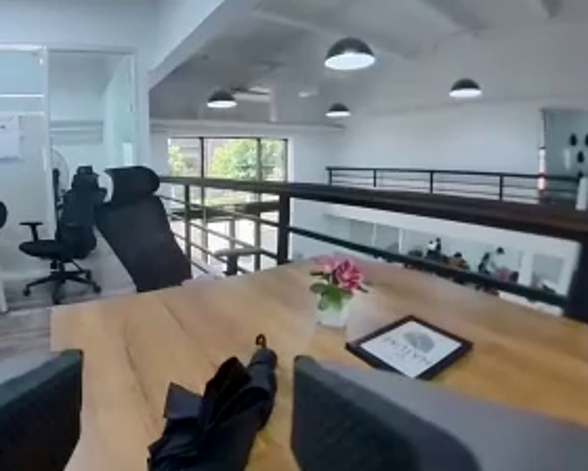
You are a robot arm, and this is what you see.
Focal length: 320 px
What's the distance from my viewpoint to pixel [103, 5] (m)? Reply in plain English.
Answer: It's 2.31 m away.
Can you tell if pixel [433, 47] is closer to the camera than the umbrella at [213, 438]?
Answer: No
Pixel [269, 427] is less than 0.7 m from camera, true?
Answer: Yes
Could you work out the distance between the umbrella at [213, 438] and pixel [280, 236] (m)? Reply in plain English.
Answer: approx 1.43 m
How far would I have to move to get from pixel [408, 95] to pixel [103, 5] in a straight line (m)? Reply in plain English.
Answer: That's roughly 5.60 m.
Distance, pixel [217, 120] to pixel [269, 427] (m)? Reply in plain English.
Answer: ~6.00 m
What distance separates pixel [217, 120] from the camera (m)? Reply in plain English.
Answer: 5.71 m or so.
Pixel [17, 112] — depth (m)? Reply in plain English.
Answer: 2.06 m.
